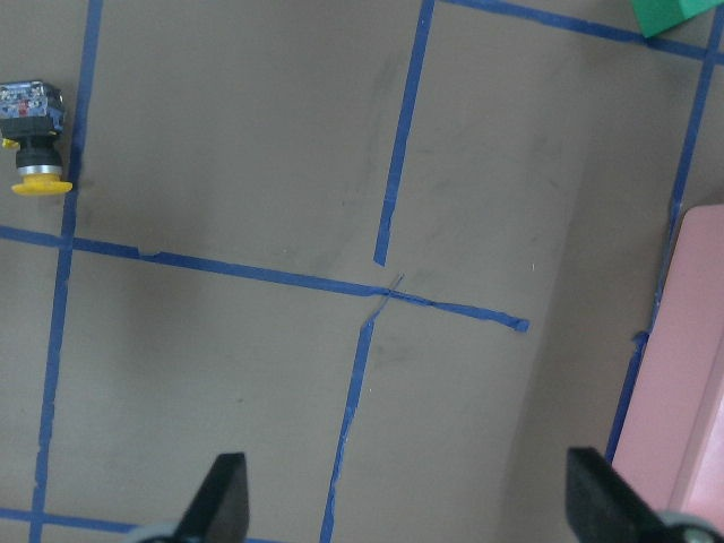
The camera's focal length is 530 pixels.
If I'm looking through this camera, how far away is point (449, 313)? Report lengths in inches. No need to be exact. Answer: Around 17in.
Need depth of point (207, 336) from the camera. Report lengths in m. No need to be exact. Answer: Looks like 0.42m.
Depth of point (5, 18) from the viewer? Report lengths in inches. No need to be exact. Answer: Roughly 15in.
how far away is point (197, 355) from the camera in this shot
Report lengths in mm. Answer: 425mm.
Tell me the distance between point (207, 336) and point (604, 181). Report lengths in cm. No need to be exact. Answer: It comes to 35cm.
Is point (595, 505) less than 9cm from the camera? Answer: no
